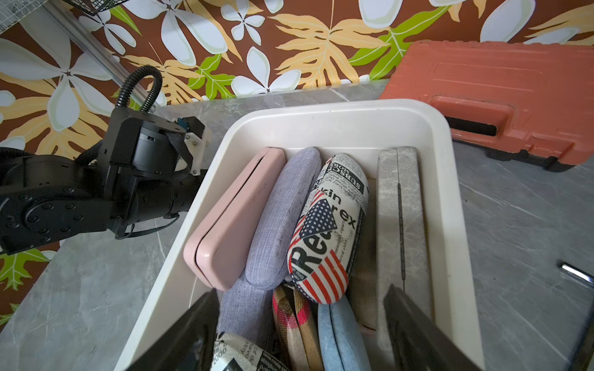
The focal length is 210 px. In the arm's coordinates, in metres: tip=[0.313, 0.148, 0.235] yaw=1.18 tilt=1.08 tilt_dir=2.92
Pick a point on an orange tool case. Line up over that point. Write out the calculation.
Orange tool case: at (512, 94)
Spot straight below the gripper: (329, 317)
Error right in the image ≈ 0.274 m
Error up in the image ≈ 0.260 m
Image right, in the arm's axes = (cos(yaw), sin(yaw)) = (cos(1.18), sin(1.18)) = (0.381, 0.925)
Image up, in the arm's axes = (-sin(yaw), cos(yaw)) = (-0.925, 0.381)
Move = error right × image right + error up × image up = 0.274 × (0.381, 0.925) + 0.260 × (-0.925, 0.381) = (-0.136, 0.353) m
Target = tip + move = (0.313, 0.148) + (-0.136, 0.353) = (0.177, 0.501) m
Distance to move = √((-0.136)² + 0.353²) = 0.378 m
Lined up already (within 0.02 m)? 0.378 ≥ 0.02, so no
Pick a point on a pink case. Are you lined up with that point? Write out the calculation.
Pink case: at (217, 245)
Spot straight below the gripper: (329, 317)
Error right in the image ≈ -0.084 m
Error up in the image ≈ 0.047 m
Image right, in the arm's axes = (cos(yaw), sin(yaw)) = (cos(1.18), sin(1.18)) = (0.381, 0.925)
Image up, in the arm's axes = (-sin(yaw), cos(yaw)) = (-0.925, 0.381)
Move = error right × image right + error up × image up = -0.084 × (0.381, 0.925) + 0.047 × (-0.925, 0.381) = (-0.075, -0.060) m
Target = tip + move = (0.313, 0.148) + (-0.075, -0.060) = (0.238, 0.088) m
Distance to move = √((-0.075)² + (-0.060)²) = 0.096 m
Lined up (within 0.02 m)? 0.096 ≥ 0.02, so no
